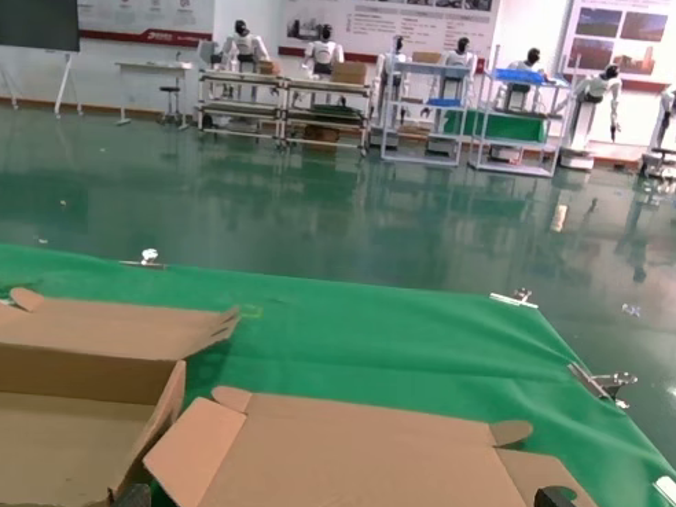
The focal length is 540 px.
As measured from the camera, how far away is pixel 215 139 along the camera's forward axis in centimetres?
642.0

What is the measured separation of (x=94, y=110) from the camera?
21.889 feet

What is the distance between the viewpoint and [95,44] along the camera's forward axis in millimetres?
6241

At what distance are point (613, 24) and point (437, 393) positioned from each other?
690.1cm

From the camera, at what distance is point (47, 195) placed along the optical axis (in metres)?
3.790

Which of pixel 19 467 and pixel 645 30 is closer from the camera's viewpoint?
pixel 19 467

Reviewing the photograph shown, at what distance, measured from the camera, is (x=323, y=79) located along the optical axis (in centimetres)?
614.2

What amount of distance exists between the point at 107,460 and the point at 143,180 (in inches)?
173.05

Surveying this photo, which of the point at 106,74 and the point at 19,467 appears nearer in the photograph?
the point at 19,467

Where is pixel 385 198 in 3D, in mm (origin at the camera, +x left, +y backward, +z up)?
(-413, -4811, 482)

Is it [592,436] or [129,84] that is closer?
[592,436]

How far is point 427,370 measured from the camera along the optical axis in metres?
0.641

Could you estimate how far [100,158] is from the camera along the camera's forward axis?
5018mm

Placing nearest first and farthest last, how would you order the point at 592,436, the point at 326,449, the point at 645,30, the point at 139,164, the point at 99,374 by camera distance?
the point at 326,449 → the point at 99,374 → the point at 592,436 → the point at 139,164 → the point at 645,30

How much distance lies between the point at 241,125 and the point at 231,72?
2.029 feet

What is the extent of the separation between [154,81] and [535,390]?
663.9 centimetres

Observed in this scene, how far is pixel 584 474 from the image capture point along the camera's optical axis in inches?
18.86

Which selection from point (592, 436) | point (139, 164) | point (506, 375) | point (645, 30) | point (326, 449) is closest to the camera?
point (326, 449)

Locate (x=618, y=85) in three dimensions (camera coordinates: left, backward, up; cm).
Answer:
(-310.4, -613.4, 185.2)

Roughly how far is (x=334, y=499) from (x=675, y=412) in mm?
2312

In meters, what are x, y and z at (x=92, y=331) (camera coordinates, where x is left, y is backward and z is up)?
(0.277, -0.591, -0.089)

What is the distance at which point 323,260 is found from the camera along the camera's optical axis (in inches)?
129.21

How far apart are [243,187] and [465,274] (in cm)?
217.0
